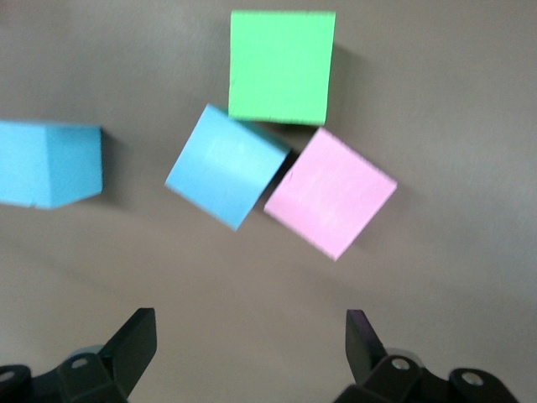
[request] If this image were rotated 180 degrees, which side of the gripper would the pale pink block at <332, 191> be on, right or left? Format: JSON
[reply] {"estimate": "left"}
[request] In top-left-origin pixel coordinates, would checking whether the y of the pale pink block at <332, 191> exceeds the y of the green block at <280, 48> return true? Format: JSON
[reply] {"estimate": "yes"}
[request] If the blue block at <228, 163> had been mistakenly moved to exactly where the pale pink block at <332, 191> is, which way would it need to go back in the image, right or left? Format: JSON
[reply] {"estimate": "left"}
